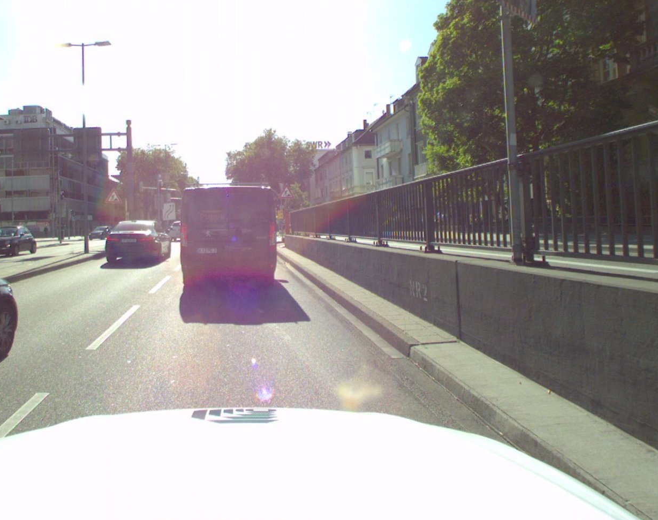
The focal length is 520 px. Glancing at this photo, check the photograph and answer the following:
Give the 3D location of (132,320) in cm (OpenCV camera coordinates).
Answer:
(-288, 89, 728)

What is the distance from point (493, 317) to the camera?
5177mm

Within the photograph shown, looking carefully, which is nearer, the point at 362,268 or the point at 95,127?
the point at 362,268

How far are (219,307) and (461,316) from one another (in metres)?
4.21

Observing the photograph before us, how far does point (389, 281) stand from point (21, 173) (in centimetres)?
7987

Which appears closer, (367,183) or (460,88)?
(460,88)

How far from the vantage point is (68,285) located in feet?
35.5

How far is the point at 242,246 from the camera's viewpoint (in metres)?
10.5

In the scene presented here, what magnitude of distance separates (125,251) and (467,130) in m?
15.8

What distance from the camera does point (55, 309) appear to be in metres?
8.03

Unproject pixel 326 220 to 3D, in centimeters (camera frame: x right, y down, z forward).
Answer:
(-16, -114, 1509)

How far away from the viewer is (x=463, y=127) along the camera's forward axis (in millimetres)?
23732

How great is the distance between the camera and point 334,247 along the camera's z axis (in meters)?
12.3

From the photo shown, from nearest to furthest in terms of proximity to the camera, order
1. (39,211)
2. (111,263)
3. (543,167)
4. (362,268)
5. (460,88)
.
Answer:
(543,167)
(362,268)
(111,263)
(460,88)
(39,211)

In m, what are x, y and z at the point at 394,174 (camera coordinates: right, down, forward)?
(6.27, -8.85, 55.36)

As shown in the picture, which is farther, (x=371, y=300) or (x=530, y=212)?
(x=371, y=300)

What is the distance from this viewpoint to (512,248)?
5.23m

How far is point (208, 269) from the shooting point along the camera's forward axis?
10.4 meters

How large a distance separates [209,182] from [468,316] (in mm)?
6580

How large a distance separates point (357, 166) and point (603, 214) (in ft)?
228

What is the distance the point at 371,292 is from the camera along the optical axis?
30.2 ft

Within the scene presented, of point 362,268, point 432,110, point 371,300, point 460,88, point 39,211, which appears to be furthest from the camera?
point 39,211

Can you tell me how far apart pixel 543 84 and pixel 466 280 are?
1583cm
